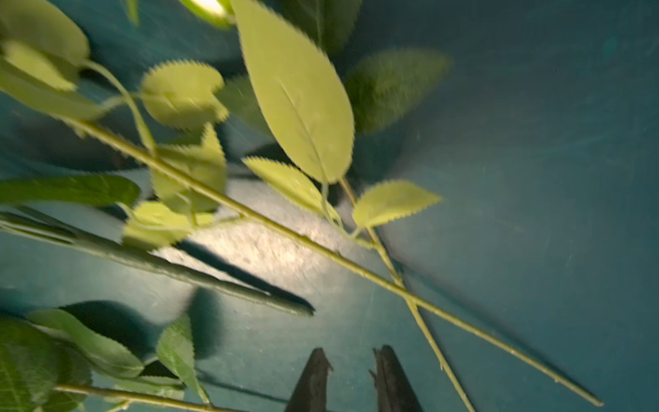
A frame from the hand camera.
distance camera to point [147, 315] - 18 centimetres
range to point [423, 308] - 18 centimetres
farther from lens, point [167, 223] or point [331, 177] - point [167, 223]
